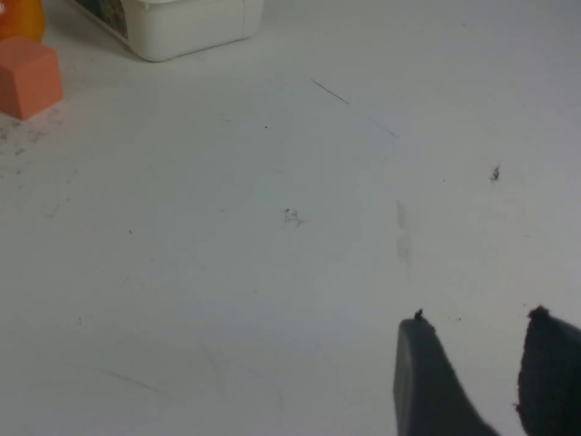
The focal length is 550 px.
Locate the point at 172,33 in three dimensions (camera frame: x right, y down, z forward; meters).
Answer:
(-0.087, -0.136, 0.403)

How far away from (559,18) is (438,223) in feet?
1.248

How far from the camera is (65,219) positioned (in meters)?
0.292

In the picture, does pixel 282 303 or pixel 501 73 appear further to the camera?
pixel 501 73

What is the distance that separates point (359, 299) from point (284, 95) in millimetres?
194

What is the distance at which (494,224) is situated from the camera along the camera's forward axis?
1.088 ft

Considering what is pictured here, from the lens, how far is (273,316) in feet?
0.860

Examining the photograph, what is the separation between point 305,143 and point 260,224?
0.087m

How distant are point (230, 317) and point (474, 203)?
174 millimetres

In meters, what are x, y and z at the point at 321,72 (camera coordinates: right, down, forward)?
(0.025, -0.117, 0.447)

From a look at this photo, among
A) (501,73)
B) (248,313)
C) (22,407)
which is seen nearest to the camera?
(22,407)

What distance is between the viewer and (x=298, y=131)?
0.381m

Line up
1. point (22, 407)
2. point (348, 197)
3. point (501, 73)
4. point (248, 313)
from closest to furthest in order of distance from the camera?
point (22, 407)
point (248, 313)
point (348, 197)
point (501, 73)

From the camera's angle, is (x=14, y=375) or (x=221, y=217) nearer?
(x=14, y=375)

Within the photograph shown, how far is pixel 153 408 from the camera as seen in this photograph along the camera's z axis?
0.221 metres

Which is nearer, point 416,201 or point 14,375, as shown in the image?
point 14,375

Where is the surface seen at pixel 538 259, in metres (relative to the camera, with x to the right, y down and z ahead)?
(0.138, 0.023, 0.313)

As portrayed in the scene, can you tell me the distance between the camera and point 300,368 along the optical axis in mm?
244

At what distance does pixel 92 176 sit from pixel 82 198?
0.021 m

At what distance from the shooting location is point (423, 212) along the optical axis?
13.11 inches

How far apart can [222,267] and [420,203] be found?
132 mm

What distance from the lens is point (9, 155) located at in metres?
0.326

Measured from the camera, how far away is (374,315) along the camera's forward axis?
27.1cm
